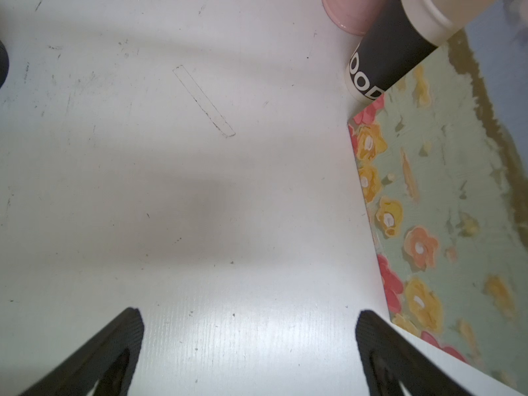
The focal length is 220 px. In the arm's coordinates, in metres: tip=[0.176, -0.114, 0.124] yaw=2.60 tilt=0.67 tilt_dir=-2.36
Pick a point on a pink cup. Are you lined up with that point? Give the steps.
Pink cup: pixel (353, 14)
Spot straight below the gripper: (223, 279)
Gap right in the image: about 0.145 m
Gap up in the image: about 0.279 m
Image right, in the arm's axes = (cos(yaw), sin(yaw)) = (cos(2.60), sin(2.60)) = (-0.857, 0.516)
Image up, in the arm's axes = (-sin(yaw), cos(yaw)) = (-0.516, -0.857)
Move = gap right * image right + gap up * image up = 0.145 * (-0.857, 0.516) + 0.279 * (-0.516, -0.857) = (-0.268, -0.164) m
Target = tip + move = (0.176, -0.114) + (-0.268, -0.164) = (-0.092, -0.278) m
Distance to move = sqrt((-0.268)^2 + (-0.164)^2) = 0.314 m
Lined up (within 0.02 m)? 0.314 >= 0.02, so no
